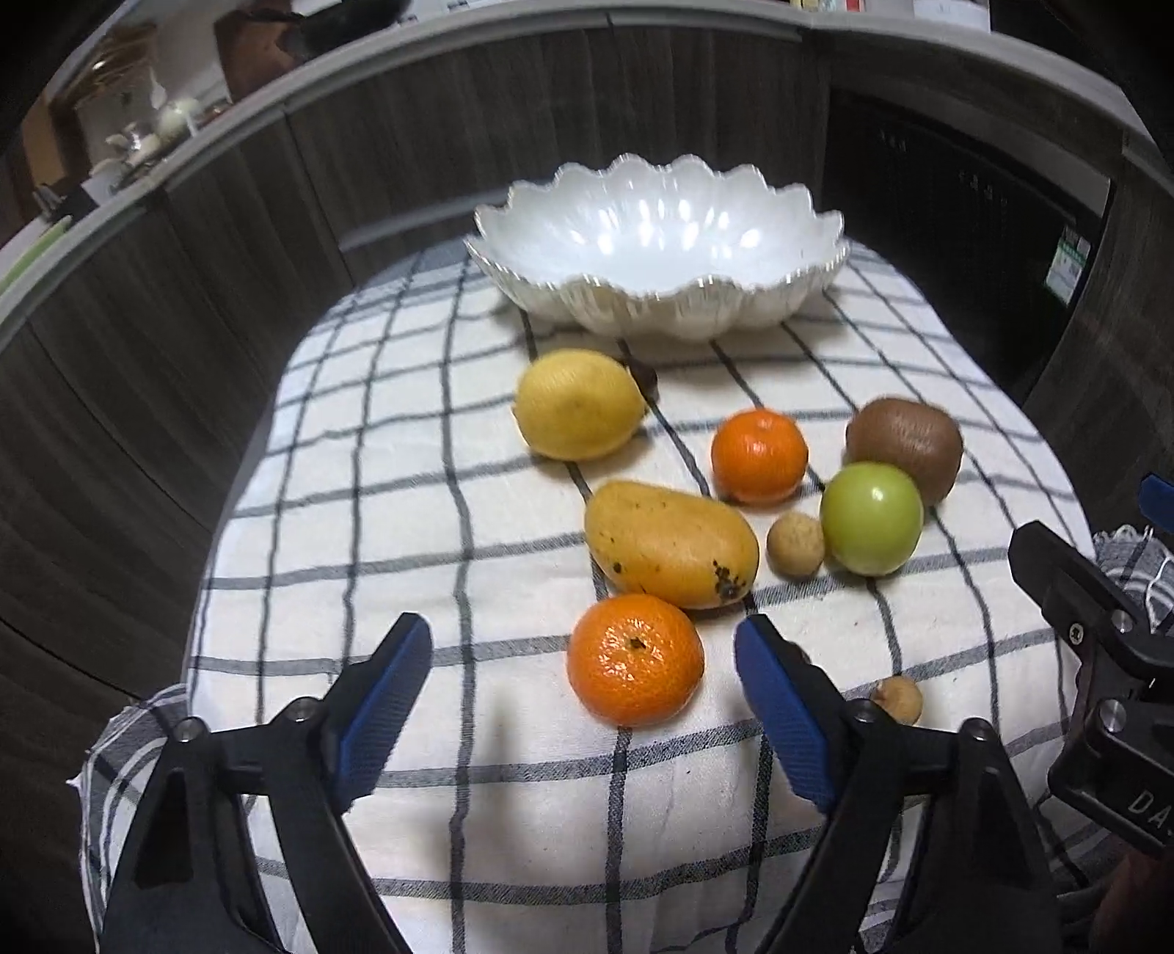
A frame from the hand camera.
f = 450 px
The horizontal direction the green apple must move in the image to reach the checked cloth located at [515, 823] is left.
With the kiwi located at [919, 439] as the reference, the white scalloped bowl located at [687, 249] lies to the left in the picture.
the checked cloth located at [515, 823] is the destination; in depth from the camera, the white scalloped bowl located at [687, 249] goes closer
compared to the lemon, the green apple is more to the right in this shot.
